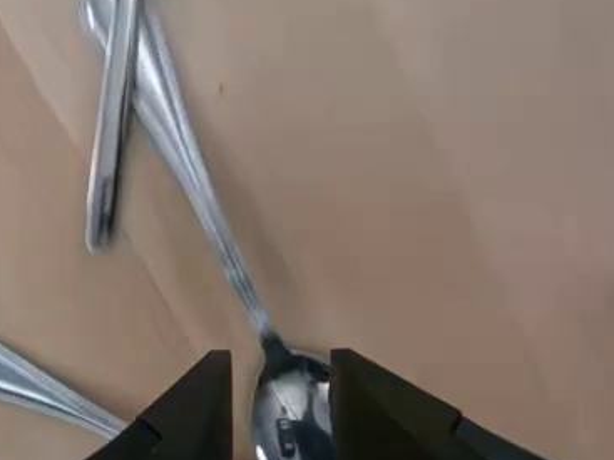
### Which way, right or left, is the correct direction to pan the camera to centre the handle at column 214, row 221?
left

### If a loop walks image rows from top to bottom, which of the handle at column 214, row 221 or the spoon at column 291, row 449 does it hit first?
the handle

